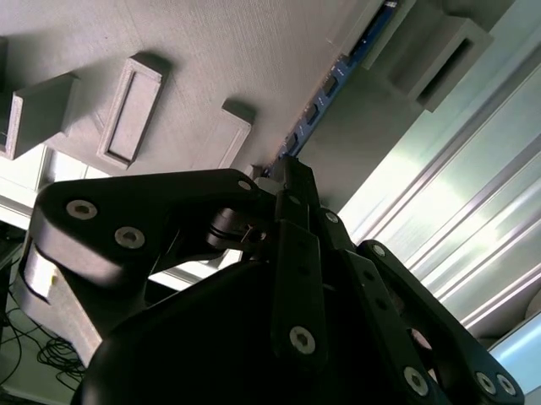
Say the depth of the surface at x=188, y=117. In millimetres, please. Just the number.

176

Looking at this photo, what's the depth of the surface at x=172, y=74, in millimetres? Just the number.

164

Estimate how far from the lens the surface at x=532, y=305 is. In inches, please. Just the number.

9.4

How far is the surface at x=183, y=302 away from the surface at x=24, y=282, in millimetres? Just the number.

42

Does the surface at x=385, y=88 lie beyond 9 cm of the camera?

Yes

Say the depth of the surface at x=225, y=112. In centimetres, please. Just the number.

16.4

